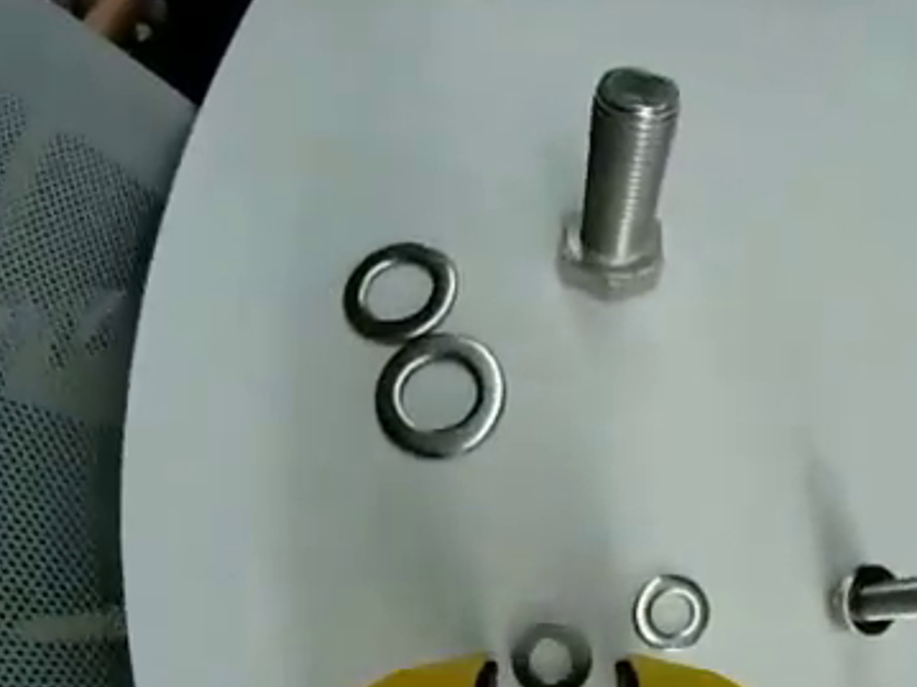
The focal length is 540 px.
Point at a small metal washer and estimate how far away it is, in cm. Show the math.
Position in the image: (407, 328)
Opposite edges: (345, 313), (455, 271)
Apparent span = √((455 − 345)² + (313 − 271)²) = 118 px
Physical span ≈ 3.6 cm
Depth = focal length × physical span ÷ apparent span = 540 × 3.6 ÷ 118 = 16.5 cm
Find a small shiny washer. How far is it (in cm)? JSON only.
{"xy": [662, 588], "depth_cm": 12.8}
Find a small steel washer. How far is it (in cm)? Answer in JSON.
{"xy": [537, 634], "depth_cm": 12.5}
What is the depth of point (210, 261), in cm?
16.9
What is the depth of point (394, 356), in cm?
15.0
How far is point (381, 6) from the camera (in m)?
0.23
